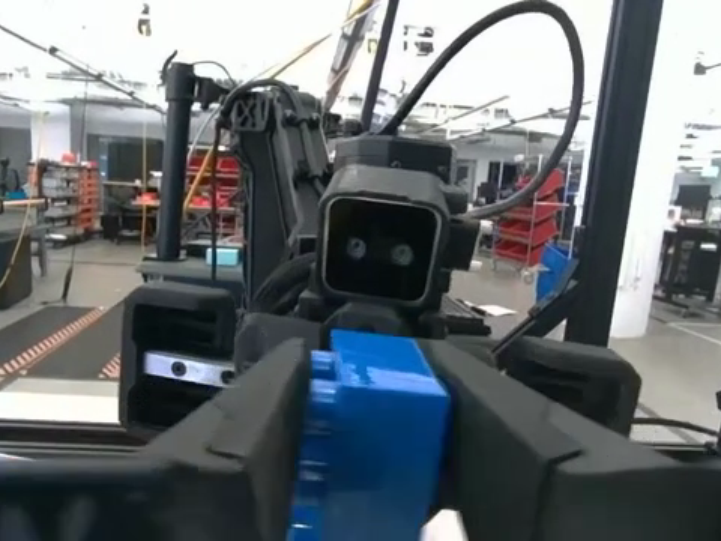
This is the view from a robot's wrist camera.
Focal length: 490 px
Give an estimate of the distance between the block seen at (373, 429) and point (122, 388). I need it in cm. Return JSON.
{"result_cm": 14.6}
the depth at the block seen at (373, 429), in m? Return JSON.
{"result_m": 0.088}
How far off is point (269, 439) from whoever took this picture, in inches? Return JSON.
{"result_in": 2.7}
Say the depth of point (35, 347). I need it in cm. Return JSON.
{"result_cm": 293.2}
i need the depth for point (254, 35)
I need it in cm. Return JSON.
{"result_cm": 493.3}
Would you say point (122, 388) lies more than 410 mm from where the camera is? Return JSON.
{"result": false}
